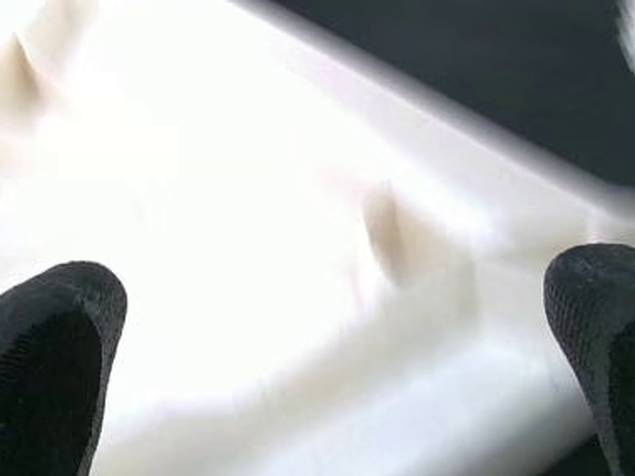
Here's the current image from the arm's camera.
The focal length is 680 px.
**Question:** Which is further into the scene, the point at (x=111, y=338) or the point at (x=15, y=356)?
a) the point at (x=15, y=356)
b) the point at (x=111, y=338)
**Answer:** b

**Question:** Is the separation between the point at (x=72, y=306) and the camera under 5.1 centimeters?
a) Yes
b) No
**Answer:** b

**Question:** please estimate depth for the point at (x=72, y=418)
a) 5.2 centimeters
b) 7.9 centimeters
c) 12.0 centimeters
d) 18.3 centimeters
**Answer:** b

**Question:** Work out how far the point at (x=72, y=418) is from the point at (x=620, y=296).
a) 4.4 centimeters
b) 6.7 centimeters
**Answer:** b

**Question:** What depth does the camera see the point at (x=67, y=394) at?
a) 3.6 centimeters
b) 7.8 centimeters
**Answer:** b

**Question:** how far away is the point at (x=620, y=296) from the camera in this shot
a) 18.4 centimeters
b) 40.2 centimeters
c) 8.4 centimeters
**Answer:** c

